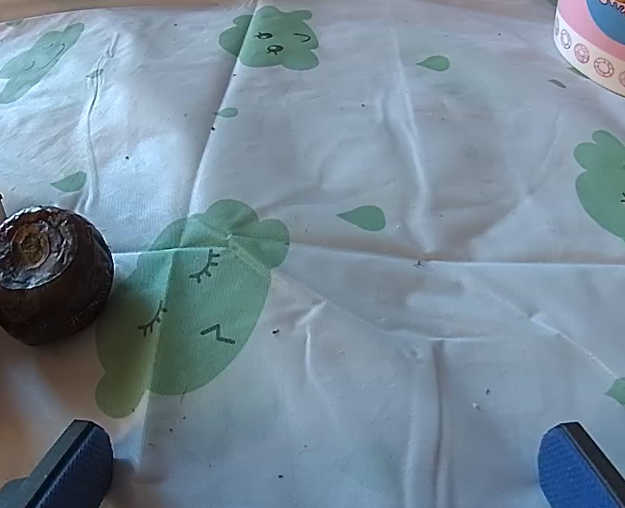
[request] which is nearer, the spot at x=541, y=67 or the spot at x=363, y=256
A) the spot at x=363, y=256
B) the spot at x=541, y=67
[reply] A
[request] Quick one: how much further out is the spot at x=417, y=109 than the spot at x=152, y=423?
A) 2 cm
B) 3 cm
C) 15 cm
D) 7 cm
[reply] D
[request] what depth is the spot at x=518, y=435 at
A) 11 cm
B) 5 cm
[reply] A
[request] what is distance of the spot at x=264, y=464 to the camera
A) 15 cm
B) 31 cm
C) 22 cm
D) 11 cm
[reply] D
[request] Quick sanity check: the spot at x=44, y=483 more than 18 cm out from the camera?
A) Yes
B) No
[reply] B
